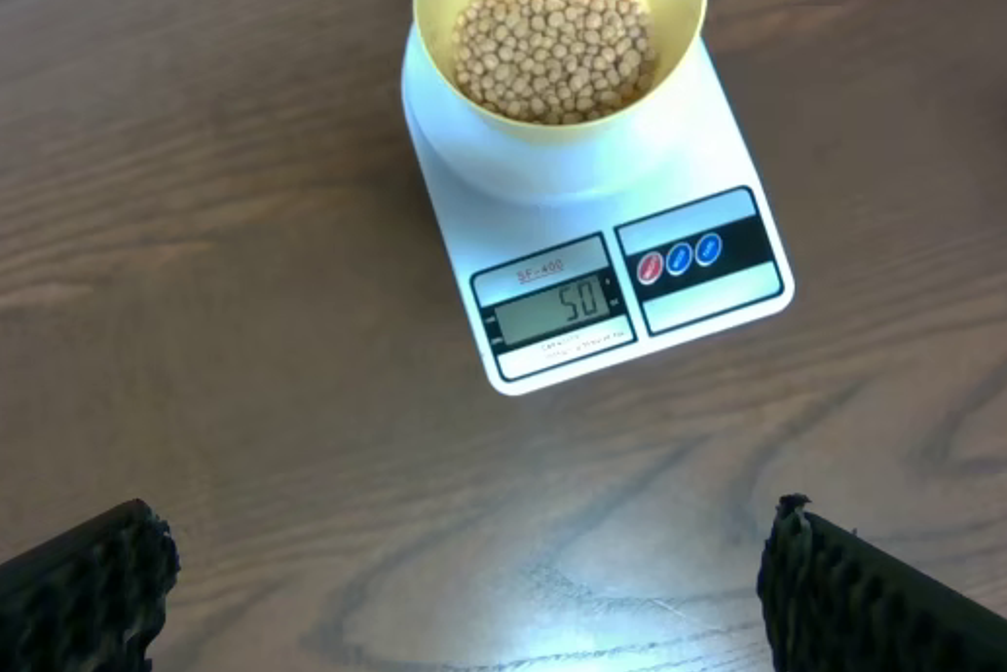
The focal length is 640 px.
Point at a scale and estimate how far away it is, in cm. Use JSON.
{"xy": [612, 236], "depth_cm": 30.3}
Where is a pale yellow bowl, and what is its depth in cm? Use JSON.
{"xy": [672, 24], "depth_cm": 27.3}
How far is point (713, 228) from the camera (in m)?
0.300
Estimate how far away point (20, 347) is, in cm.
35.0
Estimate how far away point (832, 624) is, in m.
0.080
